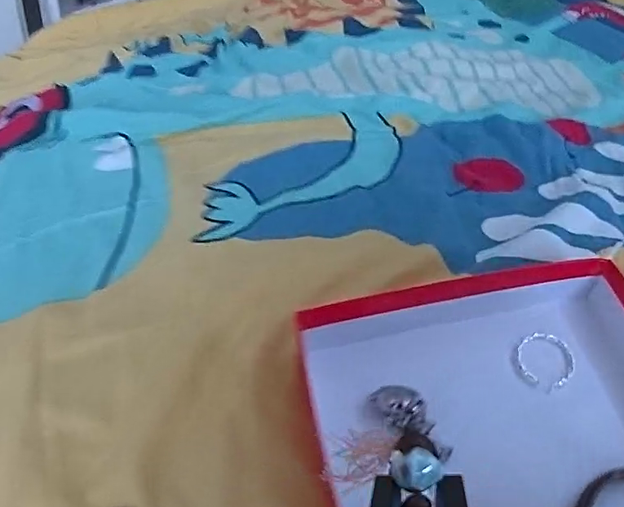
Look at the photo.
[request] Depth reading at the dark charm at pixel x=396, y=404?
[reply] Approximately 257 mm.
[request] Depth reading at pixel x=223, y=139?
[reply] Approximately 472 mm.
[request] Depth reading at pixel x=235, y=65?
[reply] Approximately 615 mm.
[request] Depth reading at the bed at pixel x=99, y=381?
[reply] Approximately 287 mm.
[request] Depth reading at the box at pixel x=617, y=381?
[reply] Approximately 258 mm.
